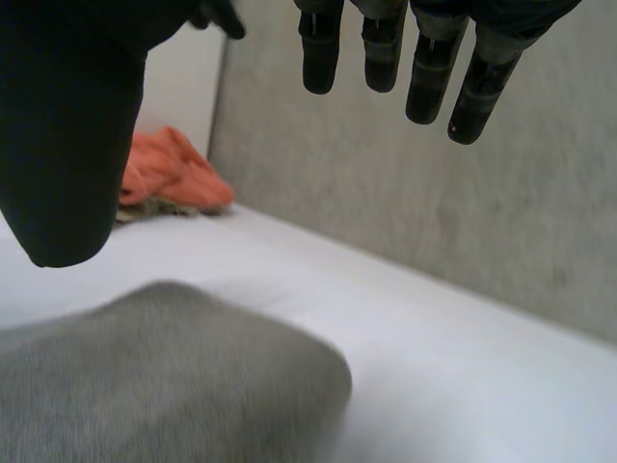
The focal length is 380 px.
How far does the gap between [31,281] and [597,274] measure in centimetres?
70.3

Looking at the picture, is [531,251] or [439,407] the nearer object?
[439,407]

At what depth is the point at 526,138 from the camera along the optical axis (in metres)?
0.568

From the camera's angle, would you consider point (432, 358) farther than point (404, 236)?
No

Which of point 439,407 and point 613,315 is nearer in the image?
point 439,407

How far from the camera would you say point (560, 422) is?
32.4 centimetres

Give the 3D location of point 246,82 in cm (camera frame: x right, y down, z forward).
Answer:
(-13.5, -33.6, 87.2)

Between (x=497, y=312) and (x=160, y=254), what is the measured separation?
49.6cm

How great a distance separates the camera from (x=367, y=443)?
25.6cm

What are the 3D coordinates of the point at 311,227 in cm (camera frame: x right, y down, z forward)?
(1.4, -0.3, 80.4)

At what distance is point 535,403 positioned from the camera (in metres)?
0.344

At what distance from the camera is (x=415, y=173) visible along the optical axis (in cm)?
66.9

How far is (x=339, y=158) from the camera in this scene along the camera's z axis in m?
0.753

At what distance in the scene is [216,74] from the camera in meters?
0.893

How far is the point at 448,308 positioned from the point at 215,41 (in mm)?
753

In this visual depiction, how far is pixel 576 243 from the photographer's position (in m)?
0.545

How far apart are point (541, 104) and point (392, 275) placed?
13.35 inches

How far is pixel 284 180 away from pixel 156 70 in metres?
0.347

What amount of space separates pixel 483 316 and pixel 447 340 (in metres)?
0.133

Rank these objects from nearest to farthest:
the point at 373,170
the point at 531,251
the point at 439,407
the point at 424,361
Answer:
the point at 439,407
the point at 424,361
the point at 531,251
the point at 373,170

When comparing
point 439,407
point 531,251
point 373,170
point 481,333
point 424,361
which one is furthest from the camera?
point 373,170

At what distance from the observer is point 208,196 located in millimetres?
727

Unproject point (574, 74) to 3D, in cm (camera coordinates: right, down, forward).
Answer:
(37.8, -21.6, 52.9)
